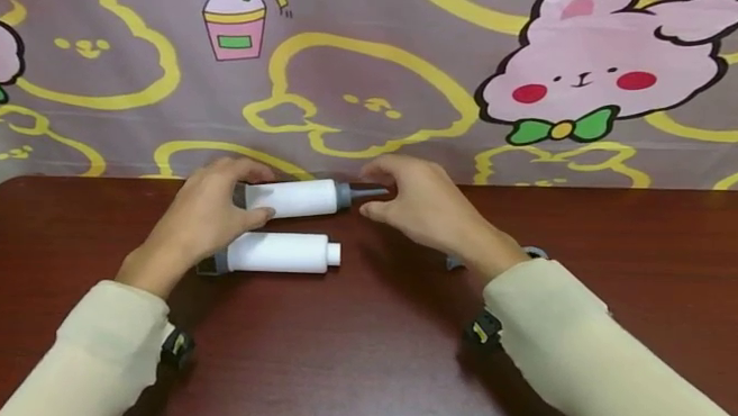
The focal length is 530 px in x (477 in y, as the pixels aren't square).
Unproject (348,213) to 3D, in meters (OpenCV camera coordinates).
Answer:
(-0.024, 0.007, 0.601)

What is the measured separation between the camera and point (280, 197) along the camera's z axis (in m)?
0.565

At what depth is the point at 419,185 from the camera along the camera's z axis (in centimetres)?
45.2

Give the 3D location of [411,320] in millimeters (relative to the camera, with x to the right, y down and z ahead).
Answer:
(40, 120, 523)

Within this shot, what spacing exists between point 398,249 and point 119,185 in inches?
13.72

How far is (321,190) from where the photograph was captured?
0.578 metres

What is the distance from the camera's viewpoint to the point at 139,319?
371mm

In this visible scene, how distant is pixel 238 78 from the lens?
50.1cm

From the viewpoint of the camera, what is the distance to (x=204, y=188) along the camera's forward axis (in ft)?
1.468

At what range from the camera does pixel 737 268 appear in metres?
0.559

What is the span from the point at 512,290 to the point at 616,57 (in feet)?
0.822

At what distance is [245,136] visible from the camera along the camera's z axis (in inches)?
22.39

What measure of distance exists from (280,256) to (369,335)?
0.120 m

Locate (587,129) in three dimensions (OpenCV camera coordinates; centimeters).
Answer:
(21.0, -8.6, 53.6)

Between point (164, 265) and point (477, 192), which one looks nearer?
point (164, 265)

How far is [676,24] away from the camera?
0.428m

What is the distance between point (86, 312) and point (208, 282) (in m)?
0.173

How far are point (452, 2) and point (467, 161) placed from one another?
0.223 meters

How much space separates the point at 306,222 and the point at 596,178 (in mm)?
326
